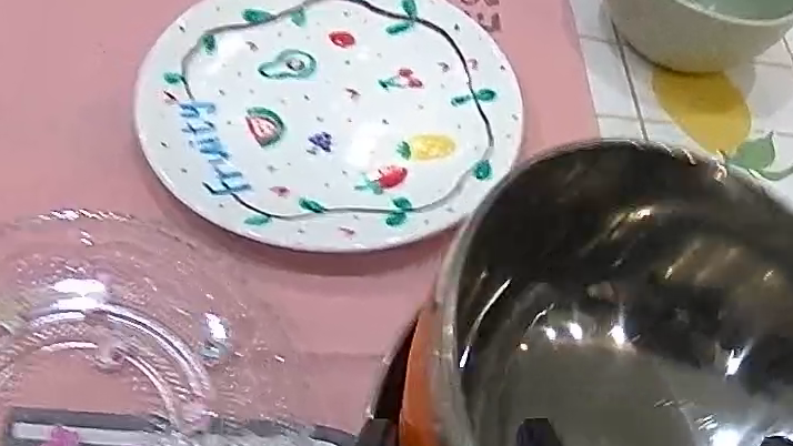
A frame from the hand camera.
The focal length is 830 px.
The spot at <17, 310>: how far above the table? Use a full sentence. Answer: The spot at <17, 310> is 0.0 centimetres above the table.
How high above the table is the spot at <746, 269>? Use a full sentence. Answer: The spot at <746, 269> is 9.5 centimetres above the table.
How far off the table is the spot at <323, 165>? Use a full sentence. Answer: Measured up from the table, the spot at <323, 165> is at 0.0 centimetres.
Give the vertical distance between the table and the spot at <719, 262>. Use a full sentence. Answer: Measured up from the table, the spot at <719, 262> is at 9.4 centimetres.
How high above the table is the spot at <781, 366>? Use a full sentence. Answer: The spot at <781, 366> is 8.6 centimetres above the table.
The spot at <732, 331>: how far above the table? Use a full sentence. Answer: Measured up from the table, the spot at <732, 331> is at 8.5 centimetres.
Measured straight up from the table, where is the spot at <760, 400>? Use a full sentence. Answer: The spot at <760, 400> is 8.1 centimetres above the table.
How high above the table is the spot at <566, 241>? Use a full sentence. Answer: Measured up from the table, the spot at <566, 241> is at 9.7 centimetres.
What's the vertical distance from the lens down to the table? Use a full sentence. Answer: The lens's height over the table is 24.0 centimetres.
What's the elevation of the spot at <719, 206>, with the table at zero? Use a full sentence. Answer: The spot at <719, 206> is 10.3 centimetres above the table.
